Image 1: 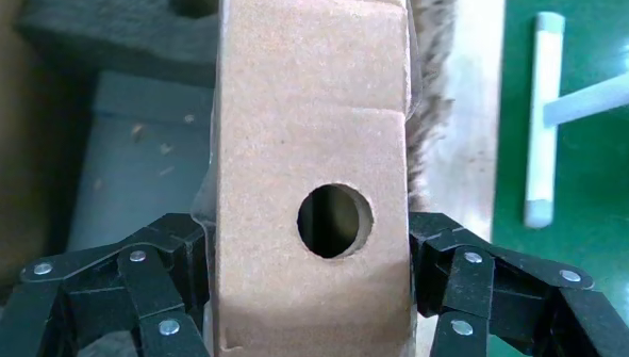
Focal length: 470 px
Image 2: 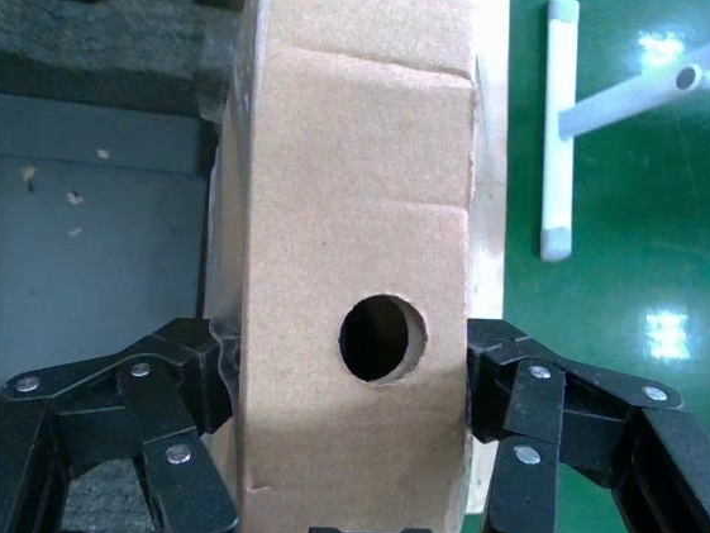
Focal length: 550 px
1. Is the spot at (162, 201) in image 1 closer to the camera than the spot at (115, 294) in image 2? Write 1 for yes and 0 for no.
0
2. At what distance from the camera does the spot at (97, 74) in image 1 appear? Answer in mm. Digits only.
445
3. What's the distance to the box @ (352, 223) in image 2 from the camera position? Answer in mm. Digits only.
120
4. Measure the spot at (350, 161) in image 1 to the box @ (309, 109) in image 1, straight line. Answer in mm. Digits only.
17
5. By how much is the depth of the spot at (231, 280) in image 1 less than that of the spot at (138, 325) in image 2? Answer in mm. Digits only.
303
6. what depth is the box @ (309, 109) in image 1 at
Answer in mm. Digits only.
121
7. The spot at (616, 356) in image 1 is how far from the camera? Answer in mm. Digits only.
88
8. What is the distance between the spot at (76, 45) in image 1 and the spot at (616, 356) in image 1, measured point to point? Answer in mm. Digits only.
427
